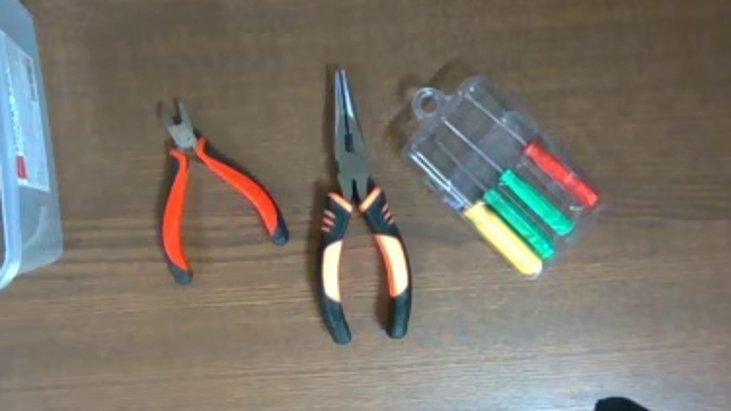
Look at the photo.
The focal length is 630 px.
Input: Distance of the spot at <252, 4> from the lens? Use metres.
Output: Close to 0.400m.
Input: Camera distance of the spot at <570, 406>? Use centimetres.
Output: Around 41.7cm.
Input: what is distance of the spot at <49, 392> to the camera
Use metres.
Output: It's roughly 0.373m from the lens.
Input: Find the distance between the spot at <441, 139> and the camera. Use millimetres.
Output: It's about 409mm away.
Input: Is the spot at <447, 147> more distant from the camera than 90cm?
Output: no
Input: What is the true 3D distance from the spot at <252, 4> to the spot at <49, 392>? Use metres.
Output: The distance is about 0.277m.
